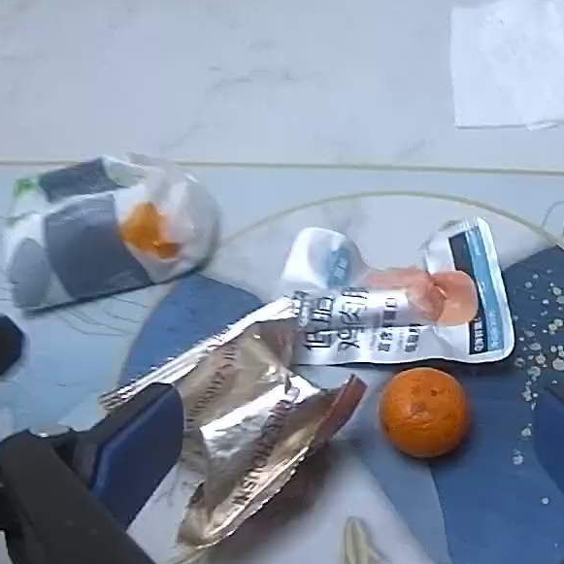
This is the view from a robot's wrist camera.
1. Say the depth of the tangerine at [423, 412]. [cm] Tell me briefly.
Looks like 27.5 centimetres.
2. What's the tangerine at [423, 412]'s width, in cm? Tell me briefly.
Somewhere near 3.7 centimetres.
